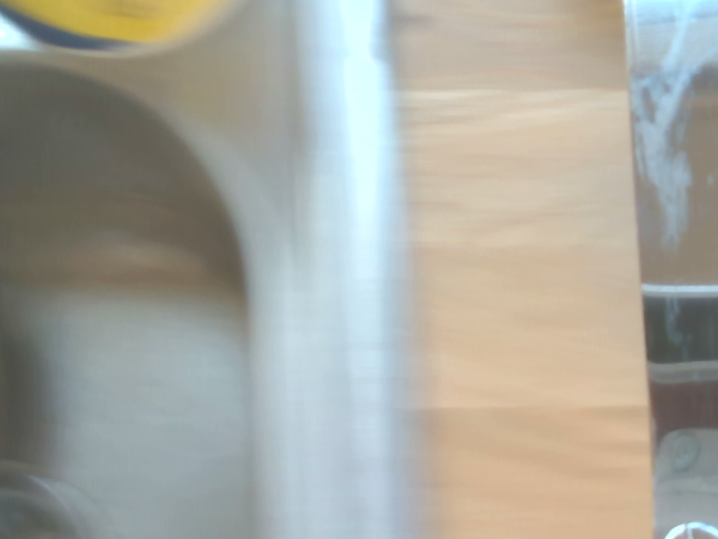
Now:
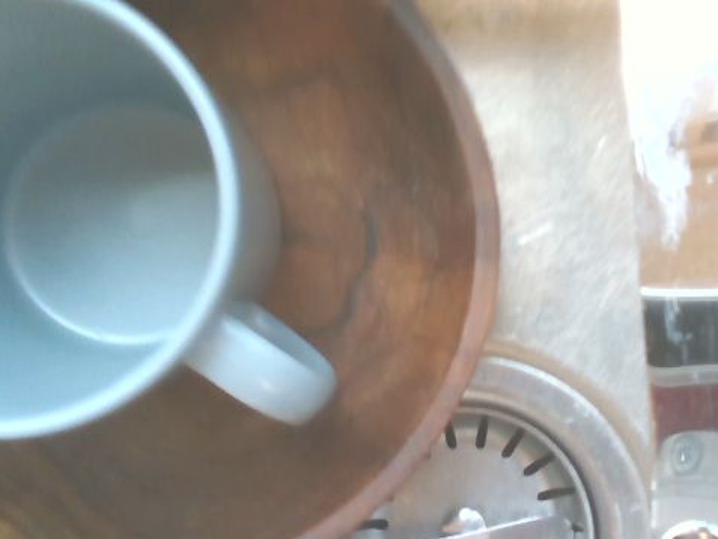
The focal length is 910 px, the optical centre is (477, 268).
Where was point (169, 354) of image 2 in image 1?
out of view
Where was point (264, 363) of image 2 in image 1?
out of view
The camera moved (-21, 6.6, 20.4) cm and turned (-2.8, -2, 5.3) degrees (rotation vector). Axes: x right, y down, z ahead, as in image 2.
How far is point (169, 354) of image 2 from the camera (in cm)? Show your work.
Match in image 1: out of view, so can't triangulate
Depth ≈ 19.4 cm
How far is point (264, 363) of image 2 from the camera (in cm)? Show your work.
Match in image 1: out of view, so can't triangulate
Depth ≈ 20.0 cm
